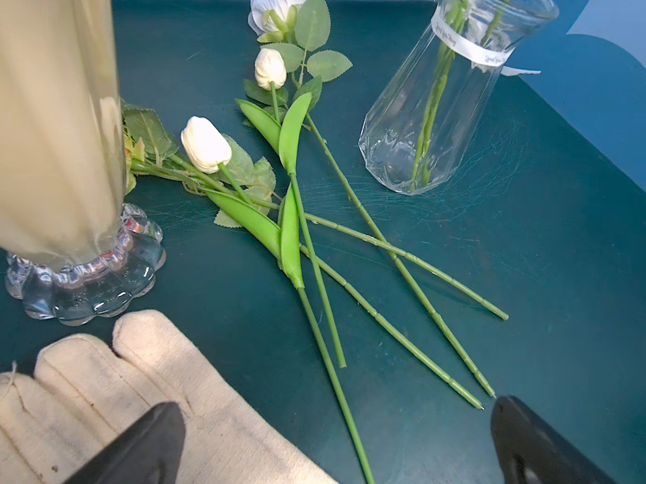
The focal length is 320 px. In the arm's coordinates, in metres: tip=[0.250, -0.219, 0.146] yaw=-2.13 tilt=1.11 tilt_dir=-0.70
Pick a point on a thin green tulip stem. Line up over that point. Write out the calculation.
Thin green tulip stem: at (397, 335)
Where the gripper would land: (282, 431)
Error right in the image ≈ 0.084 m
Error up in the image ≈ 0.062 m
Image right, in the arm's axes = (cos(yaw), sin(yaw)) = (cos(-2.13), sin(-2.13)) = (-0.531, -0.848)
Image up, in the arm's axes = (-sin(yaw), cos(yaw)) = (0.848, -0.531)
Move = error right * image right + error up * image up = 0.084 * (-0.531, -0.848) + 0.062 * (0.848, -0.531) = (0.008, -0.104) m
Goal = tip + move = (0.250, -0.219) + (0.008, -0.104) = (0.258, -0.323) m
Length of the move = sqrt(0.008^2 + (-0.104)^2) = 0.104 m
Lined up before moving (within 0.02 m)? 0.104 >= 0.02, so no
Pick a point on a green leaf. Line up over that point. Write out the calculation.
Green leaf: at (312, 29)
Where the gripper would land: (282, 431)
Error right in the image ≈ -0.010 m, after correcting for the viewing angle (in raw pixels, the point is right of the landing spot)
Error up in the image ≈ 0.375 m
Image right, in the arm's axes = (cos(yaw), sin(yaw)) = (cos(-2.13), sin(-2.13)) = (-0.531, -0.848)
Image up, in the arm's axes = (-sin(yaw), cos(yaw)) = (0.848, -0.531)
Move = error right * image right + error up * image up = -0.010 * (-0.531, -0.848) + 0.375 * (0.848, -0.531) = (0.323, -0.191) m
Goal = tip + move = (0.250, -0.219) + (0.323, -0.191) = (0.573, -0.410) m
Length of the move = sqrt(0.323^2 + (-0.191)^2) = 0.375 m
Lined up before moving (within 0.02 m)? 0.375 >= 0.02, so no
